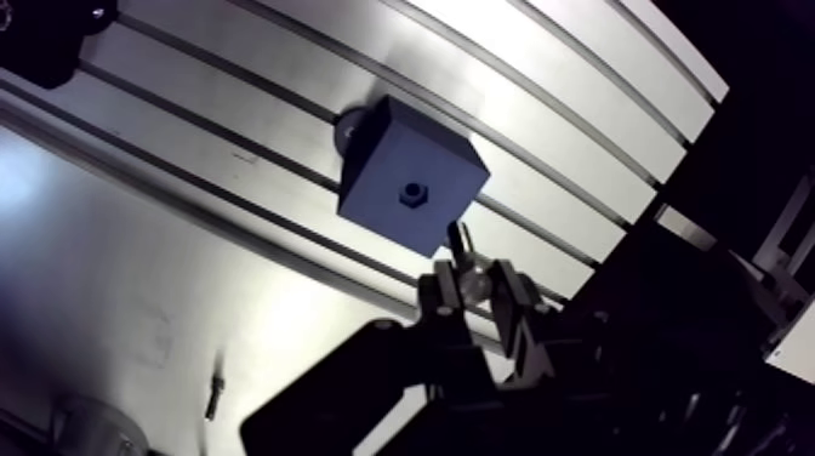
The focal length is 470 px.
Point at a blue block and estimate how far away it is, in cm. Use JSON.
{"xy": [414, 170], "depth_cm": 29.3}
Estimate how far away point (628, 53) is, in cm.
32.3
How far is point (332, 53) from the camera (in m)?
0.319
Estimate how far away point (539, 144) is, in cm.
36.1
